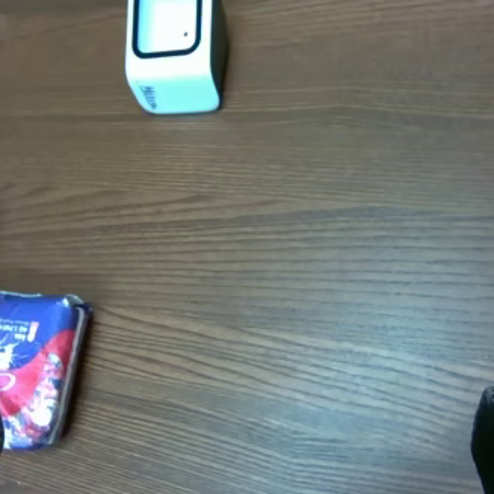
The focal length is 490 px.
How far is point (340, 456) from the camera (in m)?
0.36
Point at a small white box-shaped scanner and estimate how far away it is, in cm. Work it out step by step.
Location: (175, 49)
Opposite edges: (127, 40), (227, 40)
Size in pixels = 227 - 127 = 100 px
Real size ≈ 10.1 cm
Depth = focal length × real size / size in pixels = 490 × 10.1 / 100 = 49.5 cm
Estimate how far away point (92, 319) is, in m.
0.46
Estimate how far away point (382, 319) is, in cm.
38.9
